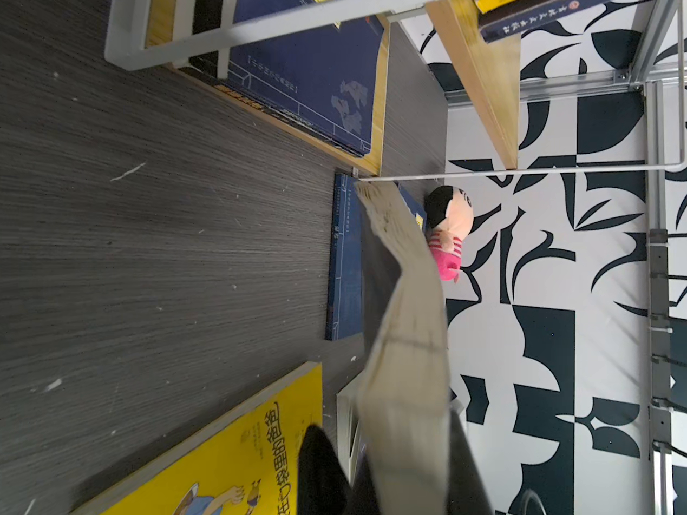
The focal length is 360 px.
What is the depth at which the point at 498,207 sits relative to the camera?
821 mm

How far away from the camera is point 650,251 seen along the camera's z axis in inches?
25.09

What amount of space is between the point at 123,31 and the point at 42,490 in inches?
9.52

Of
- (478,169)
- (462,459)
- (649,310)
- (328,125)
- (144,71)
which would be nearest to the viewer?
(462,459)

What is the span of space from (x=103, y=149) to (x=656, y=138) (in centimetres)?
89.0

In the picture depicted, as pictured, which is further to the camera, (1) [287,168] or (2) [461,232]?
(2) [461,232]

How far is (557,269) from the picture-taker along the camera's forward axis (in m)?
0.747

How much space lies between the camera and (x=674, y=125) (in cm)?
61.9

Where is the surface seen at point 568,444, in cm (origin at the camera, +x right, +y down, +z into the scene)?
(48.3, 37.7, 73.3)

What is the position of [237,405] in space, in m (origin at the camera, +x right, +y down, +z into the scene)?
(-0.085, 0.116, 0.344)

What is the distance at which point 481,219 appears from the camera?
2.761 ft

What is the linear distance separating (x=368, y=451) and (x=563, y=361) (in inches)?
33.03

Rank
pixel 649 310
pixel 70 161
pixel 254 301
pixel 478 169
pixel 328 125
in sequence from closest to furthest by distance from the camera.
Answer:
pixel 70 161 → pixel 328 125 → pixel 254 301 → pixel 649 310 → pixel 478 169

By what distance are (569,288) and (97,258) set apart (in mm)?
809

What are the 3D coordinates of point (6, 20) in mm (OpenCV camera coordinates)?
(-160, -109, 202)

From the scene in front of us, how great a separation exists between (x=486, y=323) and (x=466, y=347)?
0.073 m

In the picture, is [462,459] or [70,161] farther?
[70,161]

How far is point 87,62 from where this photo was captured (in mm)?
231

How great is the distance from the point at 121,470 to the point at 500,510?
83.7cm

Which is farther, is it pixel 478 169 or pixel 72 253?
pixel 478 169

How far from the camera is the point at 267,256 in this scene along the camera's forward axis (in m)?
0.359

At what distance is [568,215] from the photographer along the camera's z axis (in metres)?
0.737

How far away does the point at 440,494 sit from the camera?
0.064m
